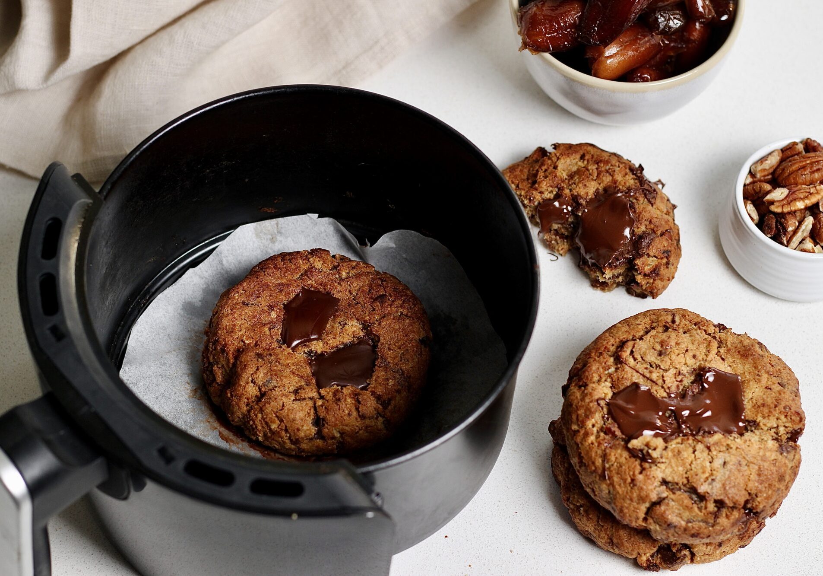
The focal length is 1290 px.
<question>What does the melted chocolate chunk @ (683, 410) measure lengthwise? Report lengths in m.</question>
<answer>0.051</answer>
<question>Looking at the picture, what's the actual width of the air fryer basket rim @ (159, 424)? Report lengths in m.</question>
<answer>0.166</answer>
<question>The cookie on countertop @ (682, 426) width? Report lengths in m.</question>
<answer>0.095</answer>
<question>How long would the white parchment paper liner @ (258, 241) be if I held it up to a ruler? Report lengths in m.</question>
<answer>0.152</answer>
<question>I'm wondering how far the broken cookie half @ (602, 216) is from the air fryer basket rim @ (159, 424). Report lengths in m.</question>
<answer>0.235</answer>
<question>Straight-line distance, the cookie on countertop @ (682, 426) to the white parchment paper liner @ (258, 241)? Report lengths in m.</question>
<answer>0.200</answer>
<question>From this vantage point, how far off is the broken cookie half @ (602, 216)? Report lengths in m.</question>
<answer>0.568</answer>
